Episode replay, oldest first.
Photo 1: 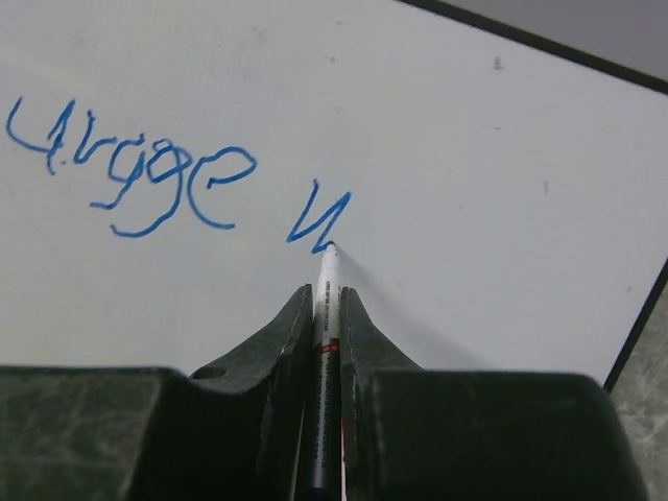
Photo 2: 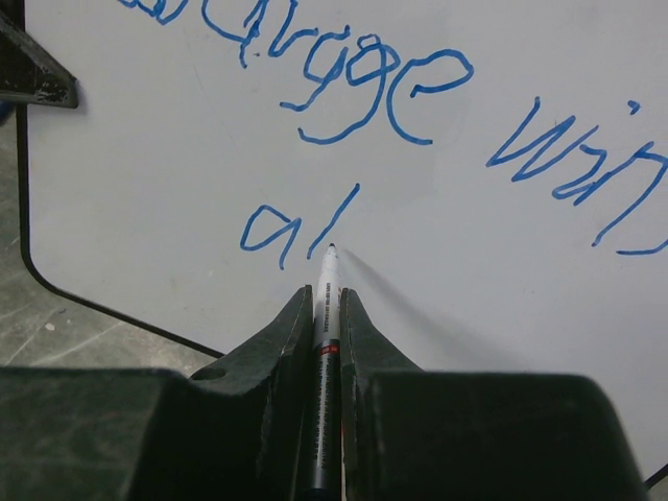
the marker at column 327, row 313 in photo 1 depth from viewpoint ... 13.4 centimetres
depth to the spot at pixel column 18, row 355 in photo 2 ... 32.0 centimetres
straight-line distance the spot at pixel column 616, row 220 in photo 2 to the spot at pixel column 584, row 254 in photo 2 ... 2.1 centimetres
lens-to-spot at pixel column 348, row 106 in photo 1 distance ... 18.9 centimetres
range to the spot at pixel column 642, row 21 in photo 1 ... 18.3 centimetres
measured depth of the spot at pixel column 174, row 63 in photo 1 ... 18.7 centimetres
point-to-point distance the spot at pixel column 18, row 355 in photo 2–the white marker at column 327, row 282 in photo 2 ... 30.5 centimetres
